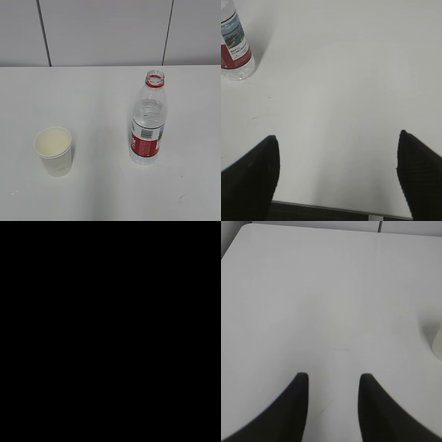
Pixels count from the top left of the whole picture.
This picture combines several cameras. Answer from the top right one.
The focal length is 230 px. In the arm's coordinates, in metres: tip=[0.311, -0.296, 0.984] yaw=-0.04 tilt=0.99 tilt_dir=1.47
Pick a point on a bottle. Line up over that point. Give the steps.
Bottle: pixel (227, 43)
Going straight down, the gripper lands at: (323, 207)
Gap right in the picture ≈ -0.155 m
Gap up in the picture ≈ 0.225 m
Picture right, in the arm's axes = (cos(yaw), sin(yaw)) = (cos(-0.04), sin(-0.04)) = (0.999, -0.040)
Picture up, in the arm's axes = (-sin(yaw), cos(yaw)) = (0.040, 0.999)
Move = gap right · picture right + gap up · picture up = -0.155 · (0.999, -0.040) + 0.225 · (0.040, 0.999) = (-0.146, 0.231) m
New position = tip + move = (0.311, -0.296) + (-0.146, 0.231) = (0.165, -0.065) m
Length of the move = √((-0.146)² + 0.231²) = 0.273 m
Lined up before moving (within 0.02 m)? 0.273 ≥ 0.02, so no
